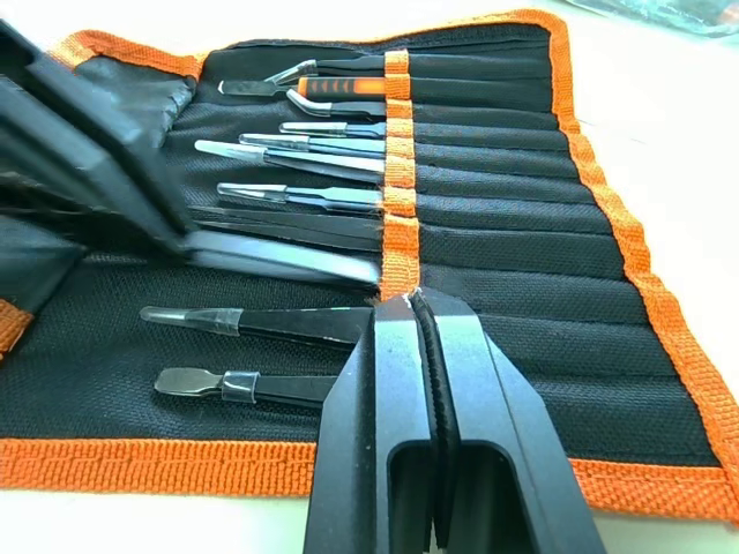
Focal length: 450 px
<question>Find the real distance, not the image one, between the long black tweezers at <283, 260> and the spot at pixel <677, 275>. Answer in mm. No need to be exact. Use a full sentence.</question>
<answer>The spot at pixel <677, 275> lies at a distance from the long black tweezers at <283, 260> of about 116 millimeters.</answer>
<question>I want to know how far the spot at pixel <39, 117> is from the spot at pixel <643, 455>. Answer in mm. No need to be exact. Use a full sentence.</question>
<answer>The spot at pixel <39, 117> and the spot at pixel <643, 455> sit about 151 millimeters from each other.</answer>
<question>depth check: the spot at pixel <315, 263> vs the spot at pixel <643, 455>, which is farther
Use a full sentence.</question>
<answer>Out of the spot at pixel <315, 263> and the spot at pixel <643, 455>, the one further from the camera is the spot at pixel <315, 263>.</answer>
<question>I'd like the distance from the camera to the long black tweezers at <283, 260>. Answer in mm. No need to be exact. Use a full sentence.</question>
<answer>The long black tweezers at <283, 260> has a depth from the camera of 123 millimeters.</answer>
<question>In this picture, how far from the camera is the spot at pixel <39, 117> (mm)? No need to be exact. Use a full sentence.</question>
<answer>The depth of the spot at pixel <39, 117> is 100 millimeters.</answer>
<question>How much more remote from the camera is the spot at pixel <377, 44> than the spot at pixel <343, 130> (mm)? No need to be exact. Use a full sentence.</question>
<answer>The front-to-back separation from the spot at pixel <343, 130> back to the spot at pixel <377, 44> is 43 millimeters.</answer>
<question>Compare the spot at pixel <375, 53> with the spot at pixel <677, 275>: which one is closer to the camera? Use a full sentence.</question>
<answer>Out of the spot at pixel <375, 53> and the spot at pixel <677, 275>, closest to the camera is the spot at pixel <677, 275>.</answer>
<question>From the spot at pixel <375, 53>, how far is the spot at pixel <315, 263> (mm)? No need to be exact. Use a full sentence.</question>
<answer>The straight-line distance between the spot at pixel <375, 53> and the spot at pixel <315, 263> is 124 millimeters.</answer>
